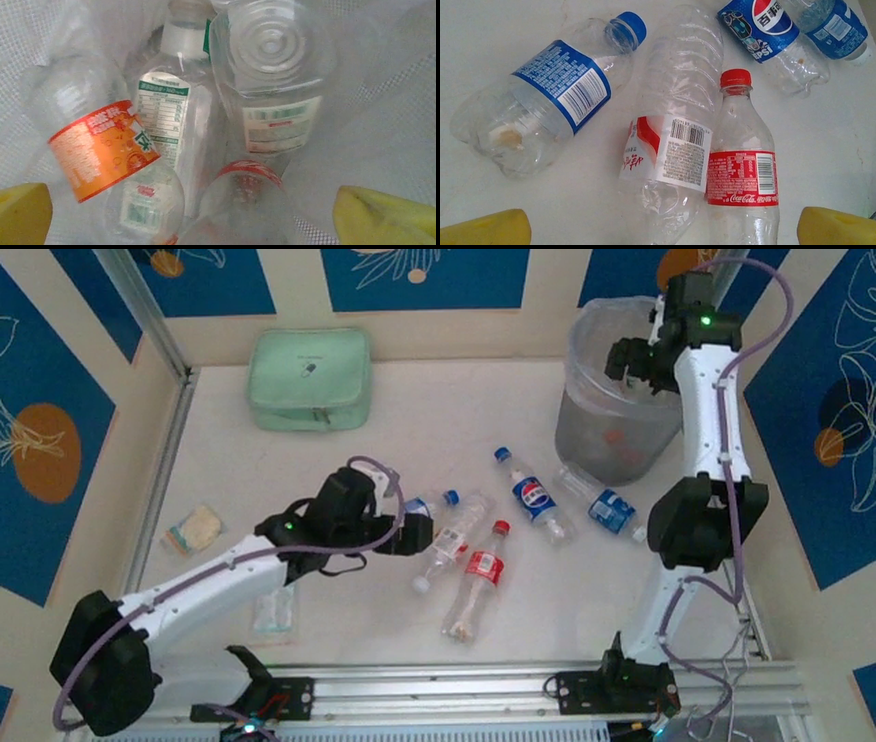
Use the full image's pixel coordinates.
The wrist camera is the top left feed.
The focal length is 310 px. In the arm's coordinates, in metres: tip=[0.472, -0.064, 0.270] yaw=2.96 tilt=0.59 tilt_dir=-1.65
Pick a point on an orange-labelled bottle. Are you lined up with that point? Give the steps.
Orange-labelled bottle: pixel (99, 147)
Spot straight below the gripper: (204, 156)
Error right in the picture ≈ -0.055 m
Error up in the picture ≈ 0.010 m
Picture right, in the arm's axes = (cos(yaw), sin(yaw)) = (cos(2.96), sin(2.96)) = (-0.984, 0.181)
Picture up, in the arm's axes = (-sin(yaw), cos(yaw)) = (-0.181, -0.984)
Move = error right * picture right + error up * picture up = -0.055 * (-0.984, 0.181) + 0.010 * (-0.181, -0.984) = (0.052, -0.020) m
Goal = tip + move = (0.472, -0.064) + (0.052, -0.020) = (0.524, -0.084) m
Length of the move = sqrt(0.052^2 + (-0.020)^2) = 0.056 m
Lined up (within 0.02 m)? 0.056 >= 0.02, so no
